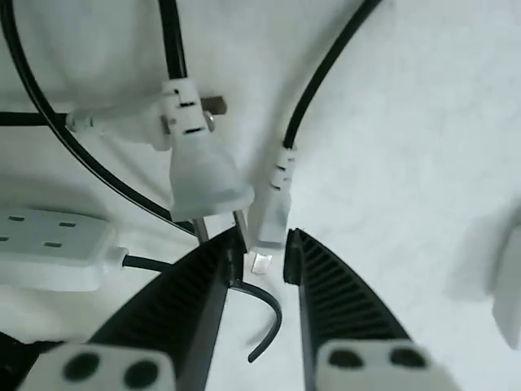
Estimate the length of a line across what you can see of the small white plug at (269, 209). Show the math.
Physical span ~ 3.5 cm
Edges: (263, 255), (276, 160)
Span in the image = sqrt((276 - 263)**2 + (255 - 160)**2) = 96 px
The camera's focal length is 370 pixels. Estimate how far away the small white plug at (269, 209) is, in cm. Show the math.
Depth = focal length * physical span / span in the image = 370 * 3.5 / 96 = 13.5 cm
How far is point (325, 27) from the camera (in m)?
0.10
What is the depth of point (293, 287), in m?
0.17
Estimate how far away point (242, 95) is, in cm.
12.0
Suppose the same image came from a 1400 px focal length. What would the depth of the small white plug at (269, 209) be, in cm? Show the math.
Depth = focal length * physical span / span in the image = 1400 * 3.5 / 96 = 51.0 cm
